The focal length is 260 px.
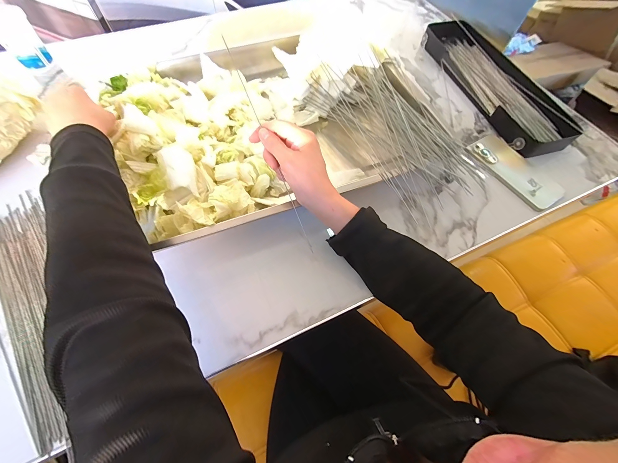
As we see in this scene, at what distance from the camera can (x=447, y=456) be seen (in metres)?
0.21

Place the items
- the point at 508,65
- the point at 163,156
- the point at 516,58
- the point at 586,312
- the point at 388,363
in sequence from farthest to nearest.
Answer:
1. the point at 516,58
2. the point at 586,312
3. the point at 508,65
4. the point at 388,363
5. the point at 163,156

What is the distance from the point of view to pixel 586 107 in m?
1.29

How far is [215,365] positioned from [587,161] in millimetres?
694

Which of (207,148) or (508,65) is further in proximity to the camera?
(508,65)

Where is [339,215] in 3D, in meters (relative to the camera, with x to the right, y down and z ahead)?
(0.036, -0.019, 0.311)

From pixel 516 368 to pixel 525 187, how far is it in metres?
0.30

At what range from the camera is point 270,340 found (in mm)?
320

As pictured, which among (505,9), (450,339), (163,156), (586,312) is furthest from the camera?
(505,9)

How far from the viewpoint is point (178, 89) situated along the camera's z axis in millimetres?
448

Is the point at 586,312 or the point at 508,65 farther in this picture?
the point at 586,312

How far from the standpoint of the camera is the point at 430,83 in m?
0.57

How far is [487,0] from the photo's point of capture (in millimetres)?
883

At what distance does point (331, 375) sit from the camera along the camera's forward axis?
1.681 ft

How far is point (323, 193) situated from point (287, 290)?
0.14 m

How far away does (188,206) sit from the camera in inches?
13.30

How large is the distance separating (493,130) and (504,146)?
0.04 meters

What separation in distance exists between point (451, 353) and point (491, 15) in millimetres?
1167

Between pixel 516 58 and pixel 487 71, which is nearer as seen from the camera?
pixel 487 71

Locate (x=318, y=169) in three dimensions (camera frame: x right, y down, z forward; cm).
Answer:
(1.0, -7.2, 30.3)

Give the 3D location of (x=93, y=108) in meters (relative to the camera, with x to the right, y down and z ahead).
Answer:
(-0.276, -0.157, 0.335)

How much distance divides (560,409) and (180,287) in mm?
387

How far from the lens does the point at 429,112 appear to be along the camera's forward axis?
0.44 m
